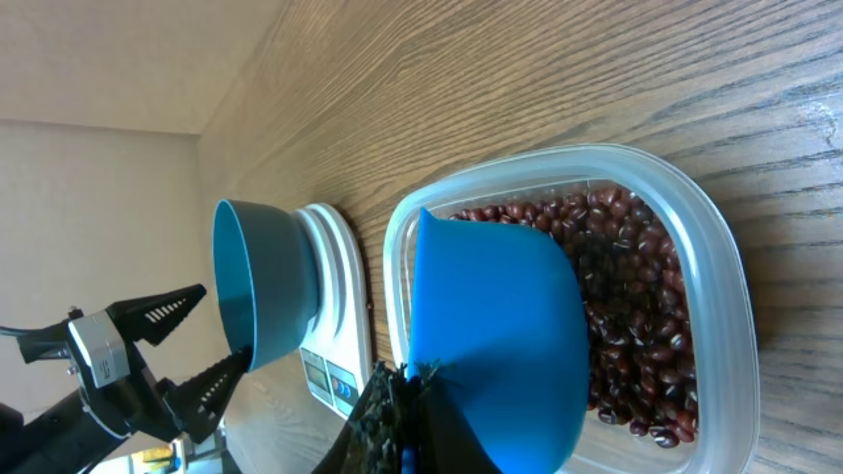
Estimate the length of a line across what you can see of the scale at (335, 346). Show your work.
Real size ≈ 21.5 cm
Edges: (324, 204), (340, 414)
Apparent size = √((340 - 324)² + (414 - 204)²) = 211 px
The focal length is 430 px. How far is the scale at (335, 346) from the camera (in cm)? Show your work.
Depth = focal length × real size / apparent size = 430 × 21.5 / 211 = 43.8 cm
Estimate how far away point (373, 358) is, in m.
0.40
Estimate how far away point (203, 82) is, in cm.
74.7
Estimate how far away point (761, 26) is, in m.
0.15
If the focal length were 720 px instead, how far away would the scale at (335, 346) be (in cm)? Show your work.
Depth = focal length × real size / apparent size = 720 × 21.5 / 211 = 73.4 cm
